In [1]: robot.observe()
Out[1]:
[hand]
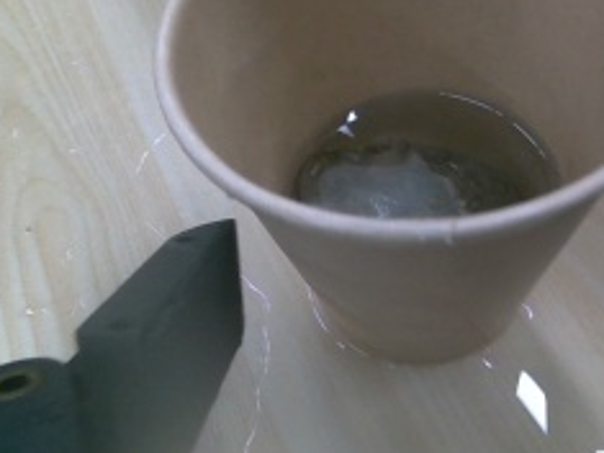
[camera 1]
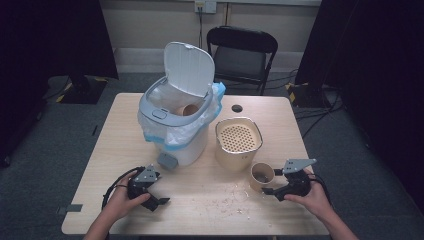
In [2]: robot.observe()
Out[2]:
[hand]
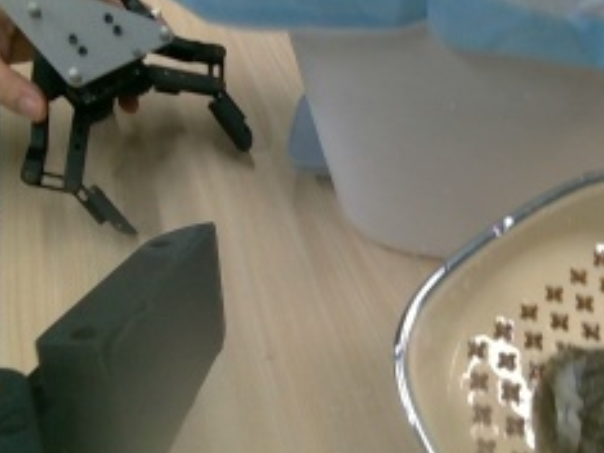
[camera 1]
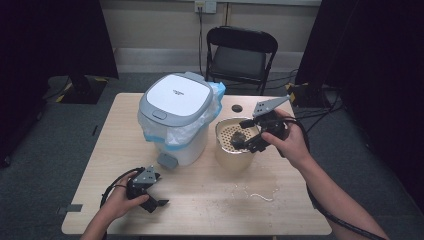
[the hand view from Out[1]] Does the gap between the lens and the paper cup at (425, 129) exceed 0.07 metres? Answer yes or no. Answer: yes
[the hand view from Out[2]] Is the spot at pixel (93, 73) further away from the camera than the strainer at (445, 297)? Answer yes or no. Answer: yes
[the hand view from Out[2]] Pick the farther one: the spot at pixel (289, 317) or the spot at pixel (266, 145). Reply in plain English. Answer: Looking at the spot at pixel (289, 317) and the spot at pixel (266, 145), the one further back is the spot at pixel (266, 145).
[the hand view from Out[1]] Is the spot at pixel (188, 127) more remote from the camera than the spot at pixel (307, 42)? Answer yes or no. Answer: no
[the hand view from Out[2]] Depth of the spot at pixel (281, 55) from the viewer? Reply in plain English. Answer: The spot at pixel (281, 55) sits 0.465 metres from the camera.
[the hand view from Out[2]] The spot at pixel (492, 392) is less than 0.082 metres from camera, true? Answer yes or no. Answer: no
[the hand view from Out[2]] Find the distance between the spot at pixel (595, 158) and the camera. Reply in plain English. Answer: By my estimate, the spot at pixel (595, 158) is 0.232 metres from the camera.
